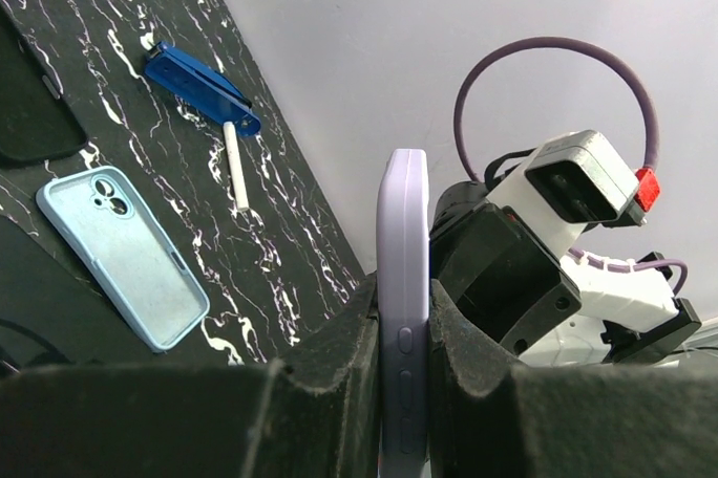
the blue case at pixel x=96, y=210 longest visible dimension ... 6.0 in.
depth at the black phone at pixel x=27, y=129 ... 12.9 in.
the blue case at pixel x=96, y=210 / the black phone at pixel x=27, y=129 distance ... 2.8 in.
